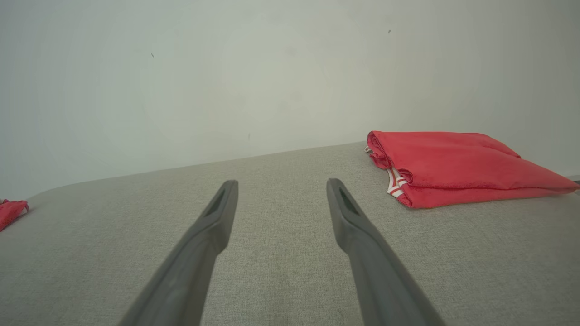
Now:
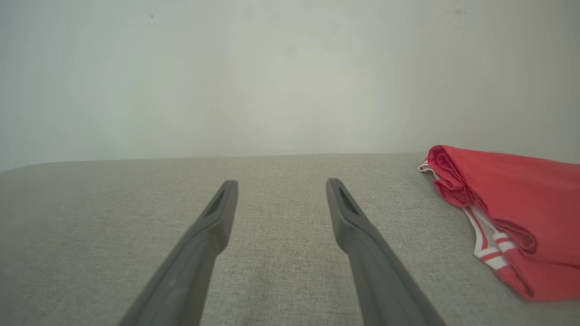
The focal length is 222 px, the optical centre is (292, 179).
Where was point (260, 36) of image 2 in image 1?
[239, 69]
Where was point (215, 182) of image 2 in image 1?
[224, 180]
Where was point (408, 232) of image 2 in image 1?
[350, 187]
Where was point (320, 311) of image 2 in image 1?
[296, 230]
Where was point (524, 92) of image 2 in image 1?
[449, 80]
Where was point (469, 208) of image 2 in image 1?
[391, 168]
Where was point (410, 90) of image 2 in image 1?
[361, 93]
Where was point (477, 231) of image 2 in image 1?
[392, 179]
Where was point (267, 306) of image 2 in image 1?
[267, 233]
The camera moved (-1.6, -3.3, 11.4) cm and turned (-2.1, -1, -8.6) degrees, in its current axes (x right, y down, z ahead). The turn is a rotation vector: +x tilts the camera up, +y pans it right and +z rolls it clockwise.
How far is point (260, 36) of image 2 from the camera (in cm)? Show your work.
Match in image 1: (239, 69)
Lens distortion: small
Corrected for the turn = (239, 69) rotated by (2.1, 1, 8.6) degrees = (260, 53)
Disparity in y = 53 - 36 = 17 px
Pixels from centre = 53 - 179 = -126 px
Depth = (focal length * move down - pixels from centre * move ahead) / disparity = (222 * (-3.3) - (-126) * 11.4) / 17 = (-732.6 - (-1436.4)) / 17 = 703.8 / 17 = 41.4 cm
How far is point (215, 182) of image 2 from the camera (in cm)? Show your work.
Match in image 1: (224, 180)
Lens distortion: small
Corrected for the turn = (224, 180) rotated by (2.1, 1, 8.6) degrees = (229, 162)
Disparity in y = 162 - 182 = -20 px
Pixels from centre = 162 - 179 = -17 px
Depth = (focal length * move down - pixels from centre * move ahead) / disparity = (222 * (-3.3) - (-17) * 11.4) / (-20) = (-732.6 - (-193.8)) / (-20) = -538.8 / (-20) = 26.9 cm
